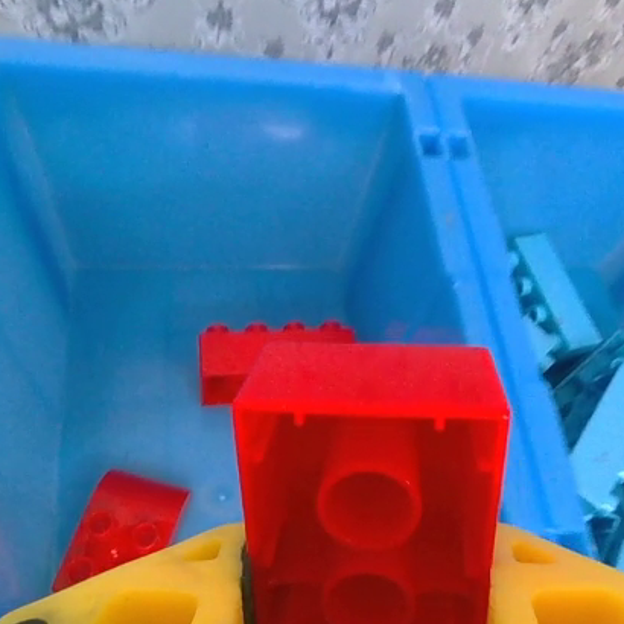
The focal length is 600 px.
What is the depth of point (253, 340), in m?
0.243
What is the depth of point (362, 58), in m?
0.311
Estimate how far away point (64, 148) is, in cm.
20.9
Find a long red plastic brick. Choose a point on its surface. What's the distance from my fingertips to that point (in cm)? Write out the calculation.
Where the fingertips would meet: at (364, 563), depth: about 9.3 cm
Long red plastic brick: at (370, 445), depth: about 6.9 cm
Forward = object depth - fingertip depth = 6.9 - 9.3 = -2.4 cm
Right of the fingertips: about 0.0 cm
Down from the fingertips: about -2.3 cm
Total distance = sqrt(forward^2 + right^2 + down^2) = sqrt((-2.4)^2 + 0.0^2 + (-2.3)^2) = 3.3 cm
